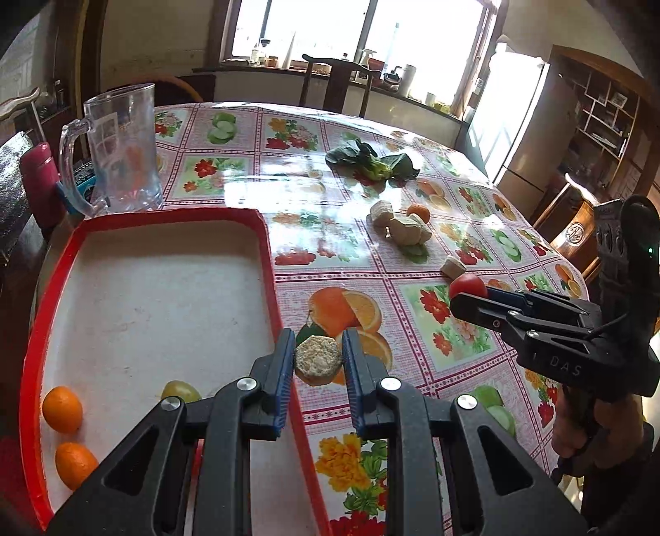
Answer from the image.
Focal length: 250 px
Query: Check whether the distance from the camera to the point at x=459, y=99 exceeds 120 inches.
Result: no
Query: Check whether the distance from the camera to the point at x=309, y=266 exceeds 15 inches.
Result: no
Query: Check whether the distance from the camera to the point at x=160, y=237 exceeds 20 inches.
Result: no
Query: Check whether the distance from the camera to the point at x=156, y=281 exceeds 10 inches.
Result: no
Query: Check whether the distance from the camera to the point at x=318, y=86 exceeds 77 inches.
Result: no
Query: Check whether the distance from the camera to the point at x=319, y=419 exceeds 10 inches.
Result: no
